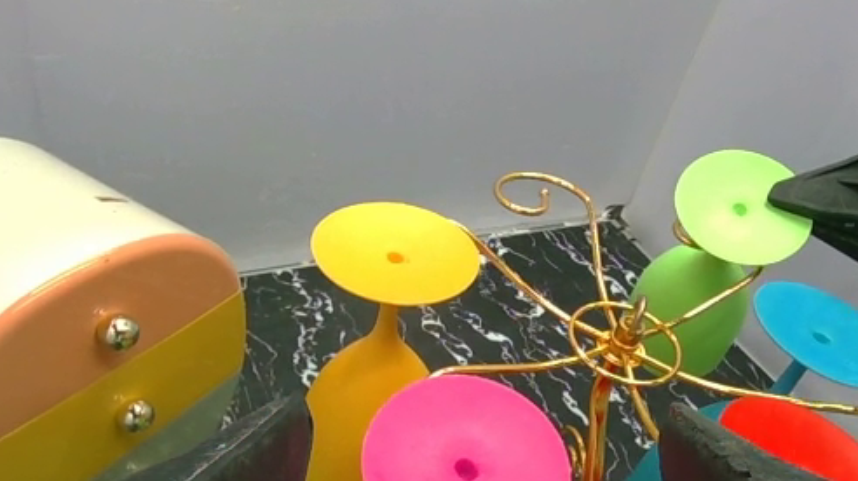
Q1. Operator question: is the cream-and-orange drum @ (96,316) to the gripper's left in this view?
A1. yep

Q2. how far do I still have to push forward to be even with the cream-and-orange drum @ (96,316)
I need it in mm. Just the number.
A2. 173

